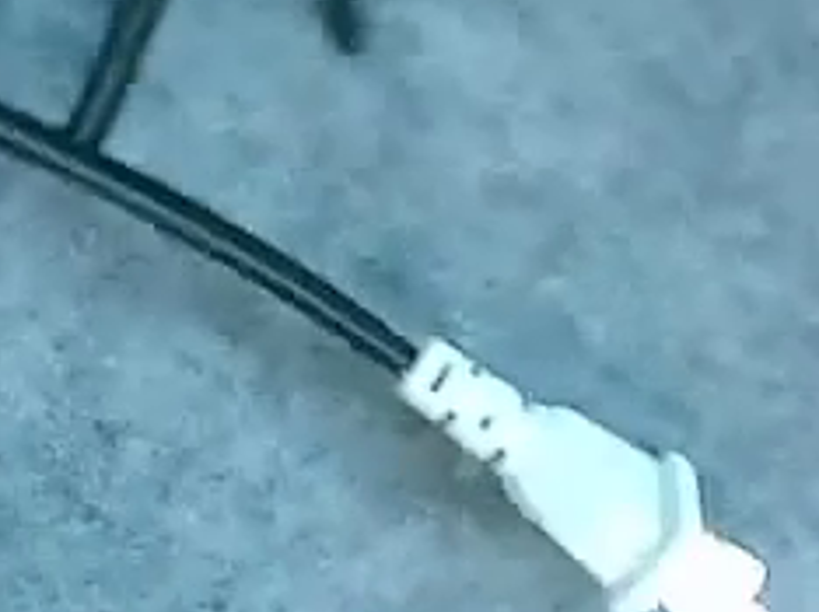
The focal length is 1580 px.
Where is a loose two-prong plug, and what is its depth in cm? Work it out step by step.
Position in the image: (589, 512)
Opposite edges: (551, 537), (641, 449)
Size in pixels = sqrt((641 - 551)**2 + (537 - 449)**2) = 126 px
Real size ~ 1.5 cm
Depth = focal length * real size / size in pixels = 1580 * 1.5 / 126 = 18.8 cm
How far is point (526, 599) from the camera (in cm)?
20.9
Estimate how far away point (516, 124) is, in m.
0.18
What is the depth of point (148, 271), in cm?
19.0
